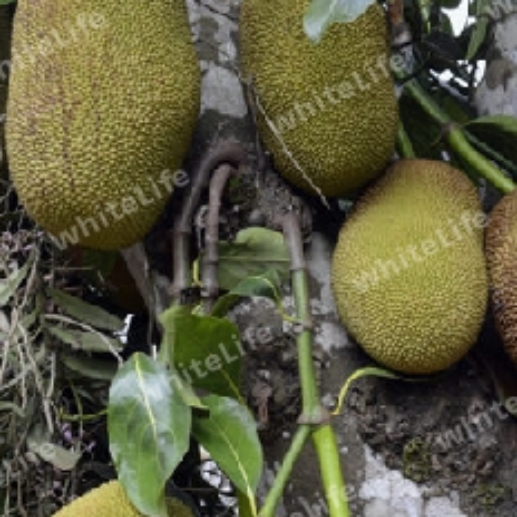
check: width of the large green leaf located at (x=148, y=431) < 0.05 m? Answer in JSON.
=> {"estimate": false}
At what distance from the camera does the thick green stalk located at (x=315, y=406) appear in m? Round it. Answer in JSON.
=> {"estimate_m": 2.0}
